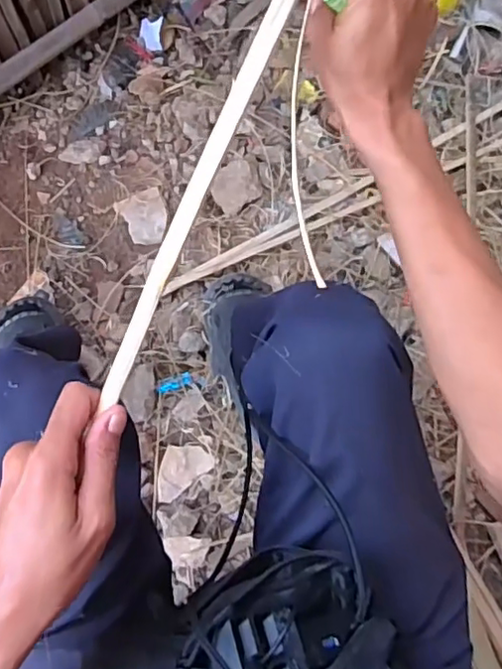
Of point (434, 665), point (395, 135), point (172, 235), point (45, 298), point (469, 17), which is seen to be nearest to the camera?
point (172, 235)

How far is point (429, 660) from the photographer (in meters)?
0.58

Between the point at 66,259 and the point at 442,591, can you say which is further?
the point at 66,259

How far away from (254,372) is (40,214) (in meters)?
0.76

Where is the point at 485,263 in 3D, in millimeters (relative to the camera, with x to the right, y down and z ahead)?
(162, -52, 425)

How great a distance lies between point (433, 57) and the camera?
118.9 cm

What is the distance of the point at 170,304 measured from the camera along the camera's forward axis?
1075 millimetres

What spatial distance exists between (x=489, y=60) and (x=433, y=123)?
0.21m

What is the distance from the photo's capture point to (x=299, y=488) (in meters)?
0.53

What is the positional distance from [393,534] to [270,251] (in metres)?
0.67

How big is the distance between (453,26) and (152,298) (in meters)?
1.17

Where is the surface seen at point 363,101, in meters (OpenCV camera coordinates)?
(0.079, -0.166, 0.409)

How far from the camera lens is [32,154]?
1162 mm

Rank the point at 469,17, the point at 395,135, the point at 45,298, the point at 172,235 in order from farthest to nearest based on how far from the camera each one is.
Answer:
the point at 469,17, the point at 45,298, the point at 395,135, the point at 172,235

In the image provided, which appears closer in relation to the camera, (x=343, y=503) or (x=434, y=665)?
(x=343, y=503)

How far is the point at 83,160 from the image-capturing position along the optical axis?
1.14 m

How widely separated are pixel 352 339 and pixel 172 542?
0.63 m

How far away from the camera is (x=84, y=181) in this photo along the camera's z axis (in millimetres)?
1139

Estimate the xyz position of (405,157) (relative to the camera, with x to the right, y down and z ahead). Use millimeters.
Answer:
(108, -127, 416)

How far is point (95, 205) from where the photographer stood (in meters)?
1.13

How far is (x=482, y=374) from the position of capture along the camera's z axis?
429 mm

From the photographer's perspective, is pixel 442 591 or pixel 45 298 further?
pixel 45 298

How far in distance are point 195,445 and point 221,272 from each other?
1.030 feet
